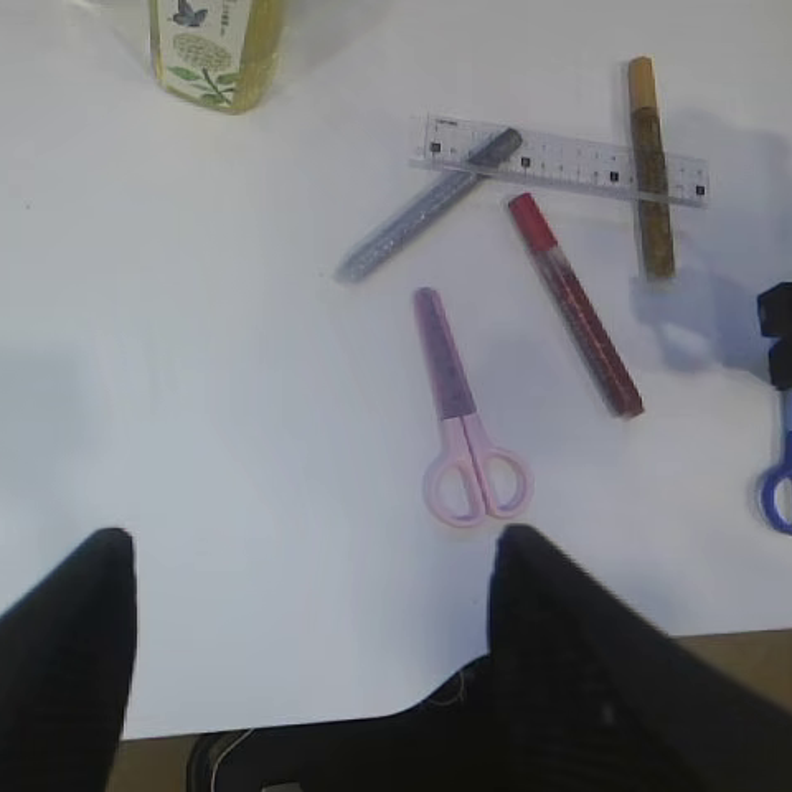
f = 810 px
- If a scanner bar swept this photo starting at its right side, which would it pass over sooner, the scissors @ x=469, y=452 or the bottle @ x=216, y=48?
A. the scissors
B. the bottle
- A. the scissors
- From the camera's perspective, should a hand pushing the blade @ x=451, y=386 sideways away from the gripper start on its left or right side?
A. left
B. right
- A. left
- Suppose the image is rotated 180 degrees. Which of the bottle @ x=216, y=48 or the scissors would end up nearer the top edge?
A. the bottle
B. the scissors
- B. the scissors
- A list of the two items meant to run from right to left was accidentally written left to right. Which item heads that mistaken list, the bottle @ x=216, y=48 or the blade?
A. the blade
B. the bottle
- B. the bottle
